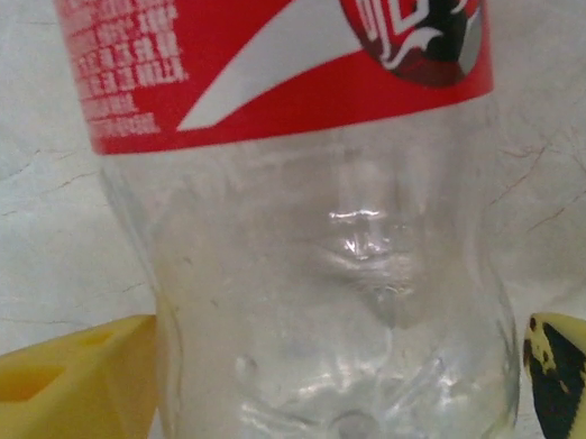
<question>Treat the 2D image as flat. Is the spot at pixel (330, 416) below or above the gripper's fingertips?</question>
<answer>below</answer>
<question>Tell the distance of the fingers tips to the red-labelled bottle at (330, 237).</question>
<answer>approximately 2.5 cm</answer>
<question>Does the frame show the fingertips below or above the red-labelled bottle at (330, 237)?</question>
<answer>below</answer>
